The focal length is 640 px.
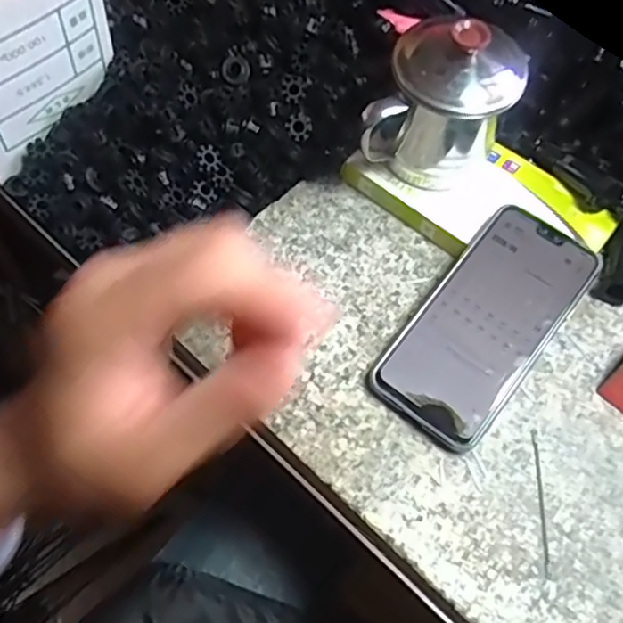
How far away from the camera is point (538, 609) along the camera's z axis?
1.121ft

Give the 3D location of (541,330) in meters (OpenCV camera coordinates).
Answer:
(0.143, 0.012, 0.394)

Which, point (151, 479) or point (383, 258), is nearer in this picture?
point (151, 479)

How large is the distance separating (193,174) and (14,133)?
0.123 meters

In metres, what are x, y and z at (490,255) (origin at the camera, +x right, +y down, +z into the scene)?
(0.116, -0.036, 0.414)

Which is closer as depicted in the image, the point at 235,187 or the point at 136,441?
the point at 136,441

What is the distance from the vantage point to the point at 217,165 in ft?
1.470

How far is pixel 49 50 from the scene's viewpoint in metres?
0.408

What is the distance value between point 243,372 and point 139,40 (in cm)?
35.3

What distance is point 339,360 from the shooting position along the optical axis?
403mm

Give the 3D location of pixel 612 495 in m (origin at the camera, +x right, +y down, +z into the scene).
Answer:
(0.178, 0.108, 0.374)

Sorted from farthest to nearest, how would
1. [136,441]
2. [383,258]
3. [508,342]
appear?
[383,258] > [508,342] > [136,441]

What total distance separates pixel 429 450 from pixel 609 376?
0.130 meters

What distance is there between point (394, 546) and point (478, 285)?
0.553 feet

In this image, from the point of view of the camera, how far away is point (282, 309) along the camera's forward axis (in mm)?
190

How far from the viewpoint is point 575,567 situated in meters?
0.353

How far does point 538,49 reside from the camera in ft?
1.586

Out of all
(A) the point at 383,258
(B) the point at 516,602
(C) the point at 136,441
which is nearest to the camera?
(C) the point at 136,441

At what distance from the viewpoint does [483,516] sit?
1.190 ft

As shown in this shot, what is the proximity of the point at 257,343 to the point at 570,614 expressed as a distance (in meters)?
0.267

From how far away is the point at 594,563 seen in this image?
0.355 metres

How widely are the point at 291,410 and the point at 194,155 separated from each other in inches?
7.43

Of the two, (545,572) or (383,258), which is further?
(383,258)
